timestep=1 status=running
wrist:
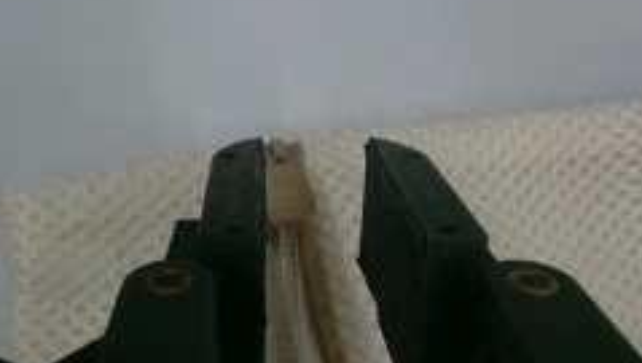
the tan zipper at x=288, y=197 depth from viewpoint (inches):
5.1
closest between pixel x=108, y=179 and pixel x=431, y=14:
pixel x=108, y=179
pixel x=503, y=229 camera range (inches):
6.0
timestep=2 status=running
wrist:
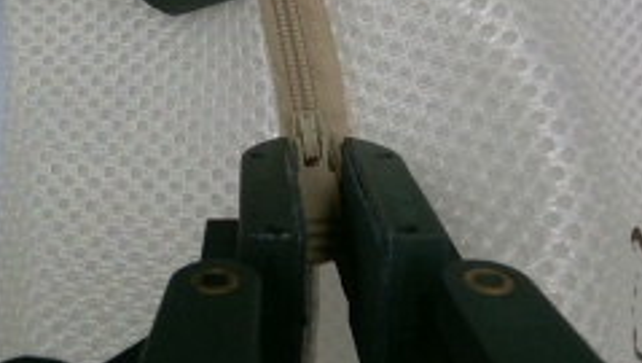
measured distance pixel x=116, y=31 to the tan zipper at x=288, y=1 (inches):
1.9
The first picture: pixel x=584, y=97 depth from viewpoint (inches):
6.6
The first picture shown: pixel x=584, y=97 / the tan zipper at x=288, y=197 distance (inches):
3.6
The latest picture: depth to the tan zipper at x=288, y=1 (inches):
3.9
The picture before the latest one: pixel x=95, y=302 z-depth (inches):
5.2
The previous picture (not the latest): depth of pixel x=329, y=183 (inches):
5.5
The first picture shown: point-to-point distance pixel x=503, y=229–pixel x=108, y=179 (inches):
3.9
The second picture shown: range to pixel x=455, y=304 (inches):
2.6
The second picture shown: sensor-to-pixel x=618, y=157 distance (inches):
6.1
